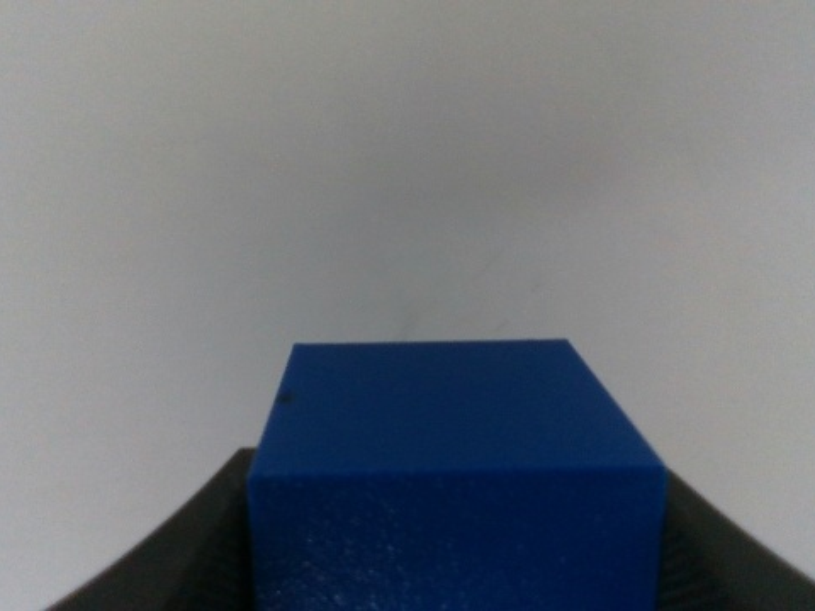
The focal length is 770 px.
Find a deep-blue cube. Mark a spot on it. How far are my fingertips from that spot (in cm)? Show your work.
Where the fingertips would meet: at (446, 509), depth ~ 11.9 cm
Deep-blue cube: at (459, 469), depth ~ 9.5 cm
Ahead = object depth - fingertip depth = 9.5 - 11.9 = -2.4 cm
Right of the fingertips ~ 0.0 cm
Down from the fingertips ~ -1.1 cm
Straight-line distance = sqrt(ahead**2 + right**2 + down**2) = sqrt((-2.4)**2 + 0.0**2 + (-1.1)**2) = 2.6 cm
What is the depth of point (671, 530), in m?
0.094
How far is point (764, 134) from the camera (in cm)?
21.1
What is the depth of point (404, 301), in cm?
22.5
